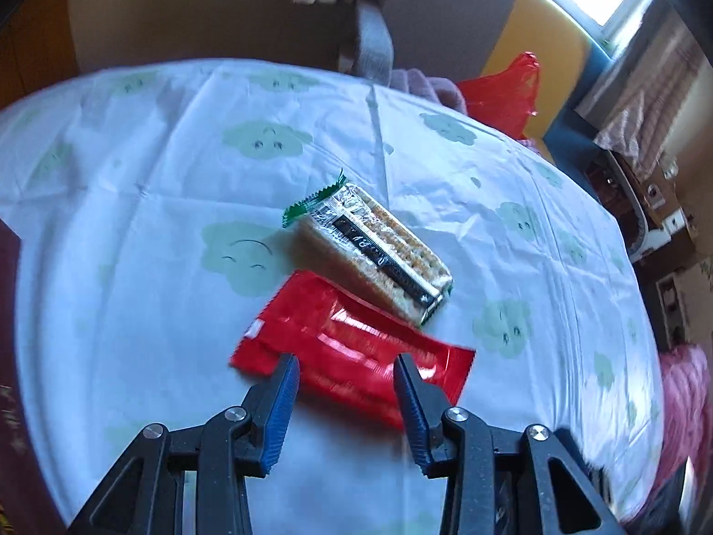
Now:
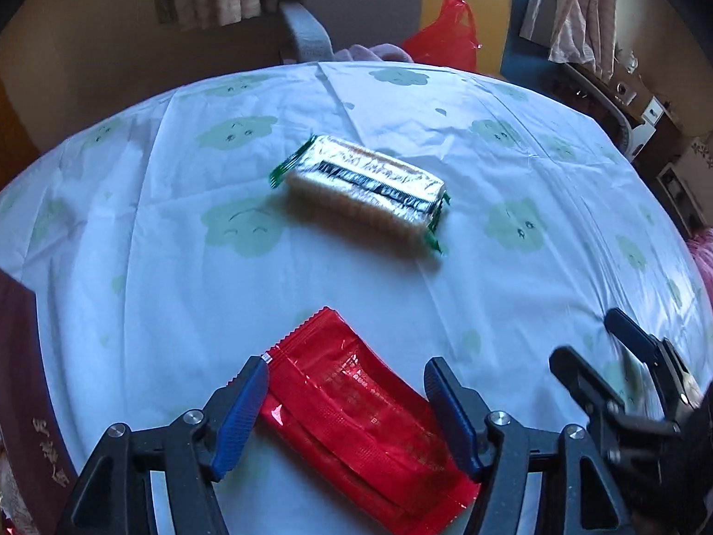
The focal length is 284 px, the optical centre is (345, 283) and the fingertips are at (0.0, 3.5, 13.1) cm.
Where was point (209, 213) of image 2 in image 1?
[212, 229]
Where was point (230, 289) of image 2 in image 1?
[215, 324]
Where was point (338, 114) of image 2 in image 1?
[375, 155]
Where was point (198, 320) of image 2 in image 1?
[176, 345]
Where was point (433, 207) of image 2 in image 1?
[433, 301]
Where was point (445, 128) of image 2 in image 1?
[473, 204]
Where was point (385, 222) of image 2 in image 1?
[383, 304]
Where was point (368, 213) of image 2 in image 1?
[369, 290]
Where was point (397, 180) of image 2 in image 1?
[408, 261]
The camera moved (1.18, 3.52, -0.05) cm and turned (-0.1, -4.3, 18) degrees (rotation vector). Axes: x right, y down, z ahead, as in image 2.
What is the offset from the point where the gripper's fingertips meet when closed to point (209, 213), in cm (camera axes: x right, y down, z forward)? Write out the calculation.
Match in image 1: (212, 229)
Lens distortion: too large to triangulate
Depth ≈ 15.9 cm
Right of the camera ≈ -8.5 cm
Down from the camera ≈ -4.4 cm
From the fingertips = (right, down, depth) − fingertips = (-8.5, -4.4, 15.9) − (0.0, 3.5, 13.1) = (-8.5, -7.9, 2.8) cm
Between the fingers? no
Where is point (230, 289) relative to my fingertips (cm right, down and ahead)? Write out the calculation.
Match in image 1: (215, 324)
Lens distortion: small
With the camera's turn undone = (215, 324) rotated by (0.1, 4.3, -18) degrees = (258, 356)
Disparity in y = 356 − 289 = 67 px
Pixels from centre = 356 − 283 = 73 px
Depth = (focal length × move down − pixels from centre × move ahead) ÷ disparity = (284 × 3.52 − 73 × (-0.05)) ÷ 67 = (999.68 − (-3.65)) ÷ 67 = 1003.33 ÷ 67 = 15.0 cm
Right of the camera ≈ -6.4 cm
Down from the camera ≈ 0.3 cm
From the fingertips = (right, down, depth) − fingertips = (-6.4, 0.3, 15.0) − (0.0, 3.5, 13.1) = (-6.4, -3.2, 1.9) cm
Between the fingers? no
